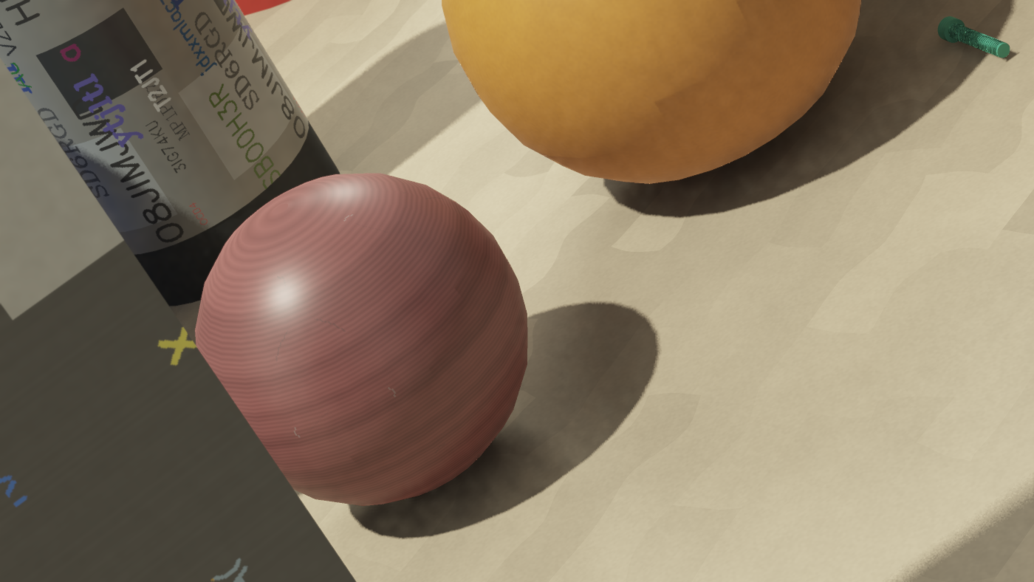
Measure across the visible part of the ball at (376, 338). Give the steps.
Physical size ≈ 5.5 cm
Edge pixels: (279, 195), (465, 469)
Apparent size = √((465 − 279)² + (469 − 195)²) = 331 px
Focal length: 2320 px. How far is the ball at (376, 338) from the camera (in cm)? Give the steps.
Depth = focal length × physical size / apparent size = 2320 × 5.5 / 331 = 38.5 cm
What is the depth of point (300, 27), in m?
0.618
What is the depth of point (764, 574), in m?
0.343
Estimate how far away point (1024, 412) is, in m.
0.345
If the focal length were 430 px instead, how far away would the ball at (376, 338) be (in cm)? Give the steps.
Depth = focal length × physical size / apparent size = 430 × 5.5 / 331 = 7.1 cm
